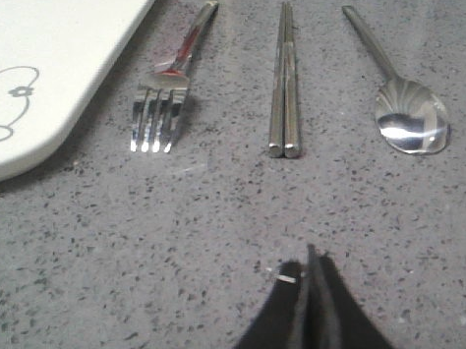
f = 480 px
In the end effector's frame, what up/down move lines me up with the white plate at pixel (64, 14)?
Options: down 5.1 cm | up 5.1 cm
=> up 5.1 cm
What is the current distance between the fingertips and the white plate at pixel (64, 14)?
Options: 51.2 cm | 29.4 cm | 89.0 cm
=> 29.4 cm
